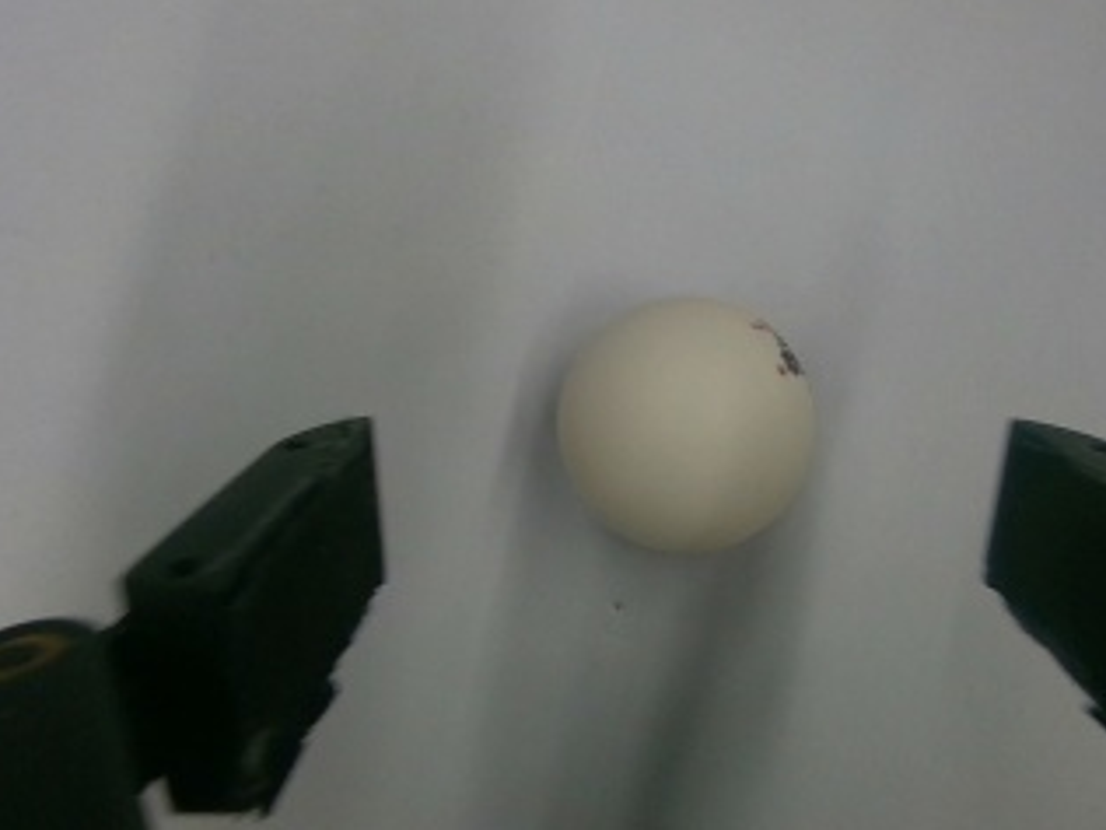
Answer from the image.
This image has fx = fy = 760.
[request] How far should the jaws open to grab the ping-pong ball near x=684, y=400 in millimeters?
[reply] That'd be about 41 millimetres.
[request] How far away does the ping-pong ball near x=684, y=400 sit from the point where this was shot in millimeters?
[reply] Approximately 111 millimetres.
